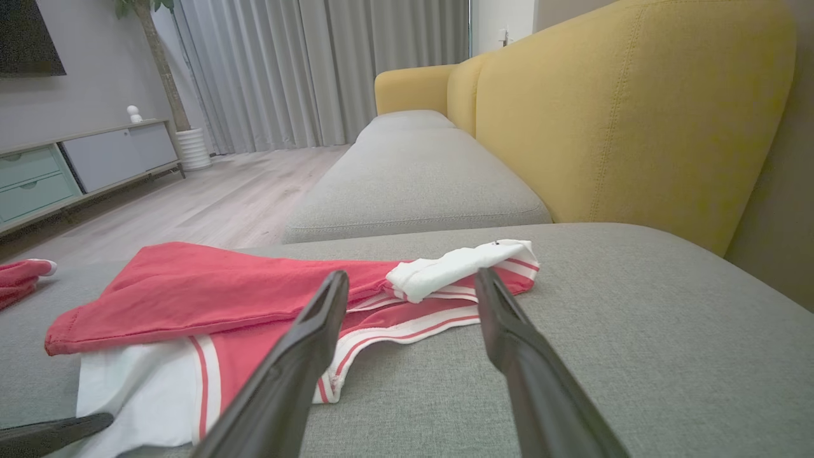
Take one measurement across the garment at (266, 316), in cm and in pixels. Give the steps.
Physical size ≈ 38.4 cm
Endpoints: (80, 370), (528, 242)
Size in the image = √((528 − 80)² + (370 − 242)²) = 466 px
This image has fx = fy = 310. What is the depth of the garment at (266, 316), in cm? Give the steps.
Depth = focal length × physical size / size in the image = 310 × 38.4 / 466 = 25.5 cm
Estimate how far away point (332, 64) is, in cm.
327.7
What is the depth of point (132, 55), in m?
2.63
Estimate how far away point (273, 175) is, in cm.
251.4
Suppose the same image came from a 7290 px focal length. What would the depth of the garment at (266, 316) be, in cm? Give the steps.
Depth = focal length × physical size / size in the image = 7290 × 38.4 / 466 = 600.7 cm
